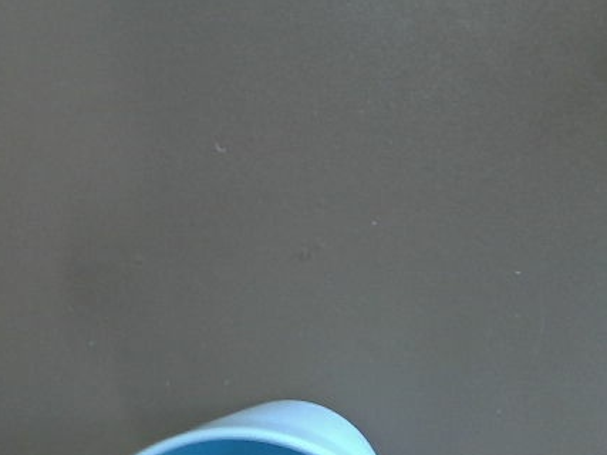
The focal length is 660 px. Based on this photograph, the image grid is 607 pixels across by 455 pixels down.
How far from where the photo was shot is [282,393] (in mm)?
207

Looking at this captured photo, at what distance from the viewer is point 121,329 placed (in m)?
0.21

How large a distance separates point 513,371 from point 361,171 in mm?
79

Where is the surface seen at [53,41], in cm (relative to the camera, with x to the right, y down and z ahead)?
(-8.2, -6.1, 21.7)

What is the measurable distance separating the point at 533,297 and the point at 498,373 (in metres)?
0.03

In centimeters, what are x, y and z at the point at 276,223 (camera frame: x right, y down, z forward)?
(-0.9, -0.1, 21.0)

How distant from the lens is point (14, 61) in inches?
8.56

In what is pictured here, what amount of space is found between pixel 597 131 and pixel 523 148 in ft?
0.08

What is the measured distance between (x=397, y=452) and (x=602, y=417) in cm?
6.4

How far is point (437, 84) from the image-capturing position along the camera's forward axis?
0.691 ft

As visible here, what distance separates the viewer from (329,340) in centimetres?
20.7

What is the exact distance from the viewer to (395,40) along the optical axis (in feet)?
0.70

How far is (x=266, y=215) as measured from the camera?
8.29 inches

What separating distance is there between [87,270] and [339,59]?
0.348 feet

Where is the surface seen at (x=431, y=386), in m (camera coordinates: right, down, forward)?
(0.040, 0.050, 0.205)

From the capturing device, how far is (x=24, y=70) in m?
0.22

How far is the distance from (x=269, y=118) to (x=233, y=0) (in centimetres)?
4.0

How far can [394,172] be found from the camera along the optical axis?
0.687ft
